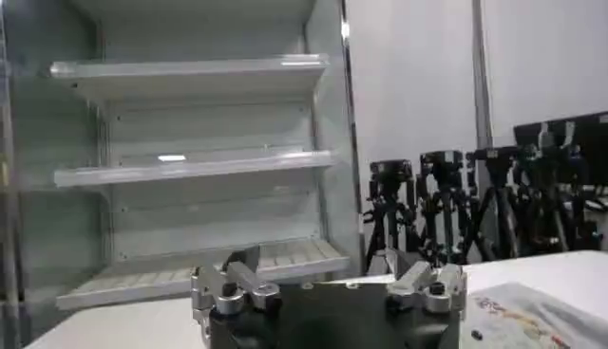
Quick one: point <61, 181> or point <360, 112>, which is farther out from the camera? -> Of point <360, 112> and point <61, 181>, the camera is farther from point <360, 112>.
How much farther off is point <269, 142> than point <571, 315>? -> Taking point <571, 315> as the reference, point <269, 142> is farther away by 1.05 metres.
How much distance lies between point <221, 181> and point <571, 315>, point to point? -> Point <221, 181> and point <571, 315> sit about 1.22 metres from each other.
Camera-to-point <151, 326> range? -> From the look of it, point <151, 326> is 0.55 metres from the camera.
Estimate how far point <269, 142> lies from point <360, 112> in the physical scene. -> The distance separating point <360, 112> and point <269, 142> is roughly 0.57 metres.
